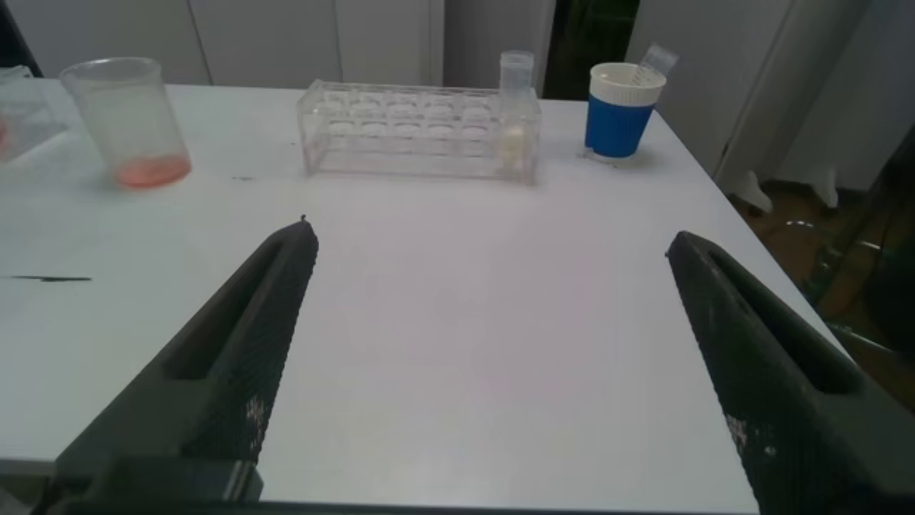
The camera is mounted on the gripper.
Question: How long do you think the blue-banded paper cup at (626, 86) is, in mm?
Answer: 102 mm

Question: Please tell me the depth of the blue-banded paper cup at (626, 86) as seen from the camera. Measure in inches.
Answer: 18.2 in

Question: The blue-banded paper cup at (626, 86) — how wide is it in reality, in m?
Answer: 0.065 m

